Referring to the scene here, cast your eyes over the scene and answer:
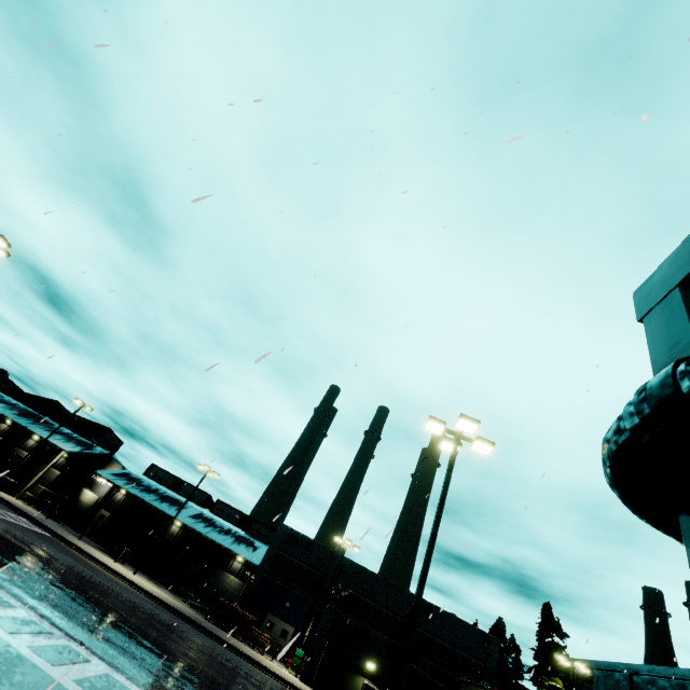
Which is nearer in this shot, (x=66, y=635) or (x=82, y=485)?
(x=66, y=635)

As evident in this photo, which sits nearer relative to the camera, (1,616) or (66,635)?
(1,616)

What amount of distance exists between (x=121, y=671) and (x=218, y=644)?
1687 cm

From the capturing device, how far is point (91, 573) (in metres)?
21.0

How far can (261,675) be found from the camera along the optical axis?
21.1 meters

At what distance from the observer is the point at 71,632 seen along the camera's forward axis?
1041 centimetres

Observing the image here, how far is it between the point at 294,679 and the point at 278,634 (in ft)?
32.8

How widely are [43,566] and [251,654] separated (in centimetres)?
1597

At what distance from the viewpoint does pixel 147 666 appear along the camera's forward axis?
37.0 feet

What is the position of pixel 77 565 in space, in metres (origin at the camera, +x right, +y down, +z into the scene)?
(-16.14, 13.28, 20.78)

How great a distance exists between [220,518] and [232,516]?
1.59 m

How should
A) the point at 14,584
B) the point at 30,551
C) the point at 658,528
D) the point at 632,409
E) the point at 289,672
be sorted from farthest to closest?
the point at 289,672 > the point at 30,551 > the point at 14,584 > the point at 658,528 > the point at 632,409

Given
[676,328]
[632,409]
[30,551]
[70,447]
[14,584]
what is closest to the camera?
[632,409]

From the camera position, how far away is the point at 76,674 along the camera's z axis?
8125mm

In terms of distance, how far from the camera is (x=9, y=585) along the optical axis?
1111 centimetres

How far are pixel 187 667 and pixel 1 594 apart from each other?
7608 millimetres

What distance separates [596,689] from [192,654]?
58212mm

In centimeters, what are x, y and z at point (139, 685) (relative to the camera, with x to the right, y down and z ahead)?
(-571, 946, 959)

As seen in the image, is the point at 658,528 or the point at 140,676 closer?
the point at 658,528

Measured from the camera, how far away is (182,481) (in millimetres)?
51344

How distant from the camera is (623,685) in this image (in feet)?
137

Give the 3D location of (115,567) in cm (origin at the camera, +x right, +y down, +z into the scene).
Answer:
(-1793, 1742, 2700)

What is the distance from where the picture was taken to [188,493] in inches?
1988
